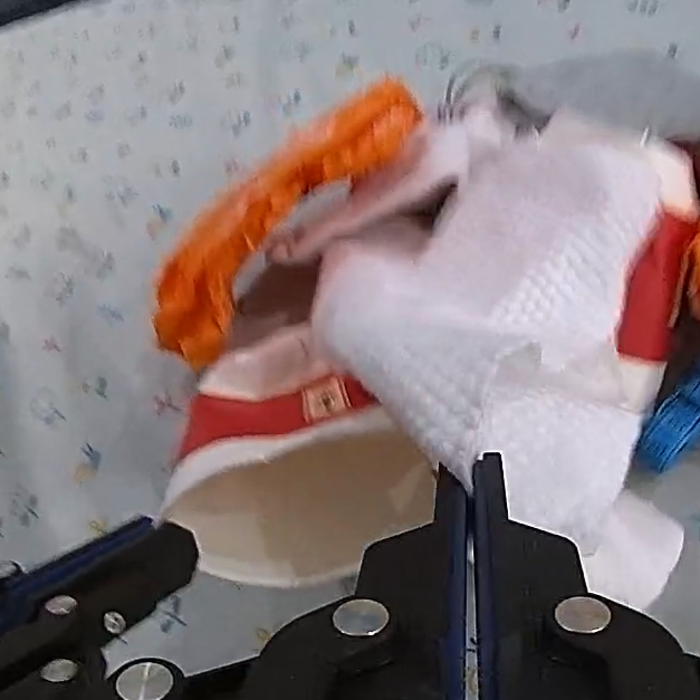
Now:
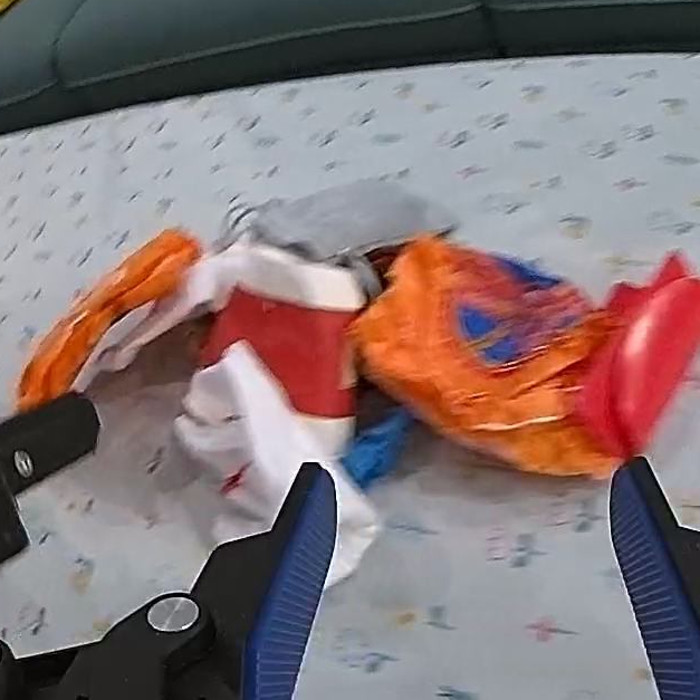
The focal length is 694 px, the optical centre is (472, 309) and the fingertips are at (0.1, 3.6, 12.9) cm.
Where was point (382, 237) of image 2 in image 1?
[685, 125]
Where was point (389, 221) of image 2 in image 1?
[687, 106]
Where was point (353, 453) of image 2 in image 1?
[668, 416]
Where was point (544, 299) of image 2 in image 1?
out of view
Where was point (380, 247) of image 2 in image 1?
[684, 138]
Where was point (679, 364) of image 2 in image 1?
out of view
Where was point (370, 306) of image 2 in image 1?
out of view
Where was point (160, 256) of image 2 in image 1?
[378, 111]
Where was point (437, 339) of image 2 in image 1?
out of view
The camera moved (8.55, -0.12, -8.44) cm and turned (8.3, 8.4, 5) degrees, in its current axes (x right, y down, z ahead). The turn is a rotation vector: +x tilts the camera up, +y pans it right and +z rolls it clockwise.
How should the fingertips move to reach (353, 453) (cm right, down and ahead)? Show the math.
Same point in image 1: (668, 416)
Lens distortion: small
With the camera's turn undone = (668, 416) rotated by (-8.3, -8.4, -5) degrees = (579, 504)
Shift in x = 579 - 353 = 226 px
Pixels from centre = 579 - 472 = 107 px
Depth = (focal length * move right - pixels from centre * move ahead) / shift = (694 * 8.55 - 107 * (-8.44)) / 226 = (5933.7 - (-903.08)) / 226 = 6836.78 / 226 = 30.3 cm
Right of the camera ≈ -5.3 cm
Down from the camera ≈ 6.4 cm
Offset = (right, down, depth) - fingertips = (-5.3, 6.4, 30.3) - (0.1, 3.6, 12.9) = (-5.4, 2.8, 17.4) cm
Between the fingers? no
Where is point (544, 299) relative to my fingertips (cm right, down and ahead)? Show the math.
Same point in image 1: out of view, so can't triangulate
Depth ≈ 31.5 cm
Right of the camera = (x - centre x) * depth / focal length = (544 - 472) * 31.5 / 694 = 3.3 cm
Down from the camera = (y - centre y) * depth / focal length = (299 - 309) * 31.5 / 694 = -0.5 cm
Offset = (right, down, depth) - fingertips = (3.3, -0.5, 31.5) - (0.1, 3.6, 12.9) = (3.2, -4.1, 18.6) cm
Between the fingers? no
